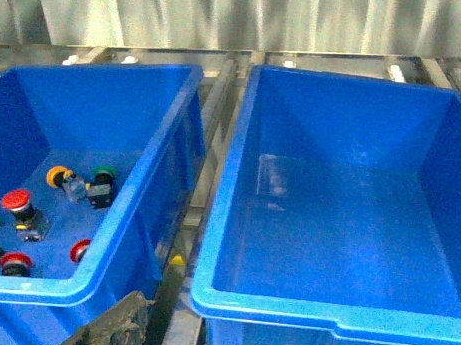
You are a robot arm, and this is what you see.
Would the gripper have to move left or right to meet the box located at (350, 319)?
Right
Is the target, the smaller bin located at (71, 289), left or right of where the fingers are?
Left
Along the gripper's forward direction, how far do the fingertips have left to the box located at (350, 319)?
Approx. 145mm
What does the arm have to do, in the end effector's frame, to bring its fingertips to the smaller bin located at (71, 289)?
Left: 162mm, down: 131mm, forward: 162mm
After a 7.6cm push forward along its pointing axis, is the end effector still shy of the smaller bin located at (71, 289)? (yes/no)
Yes
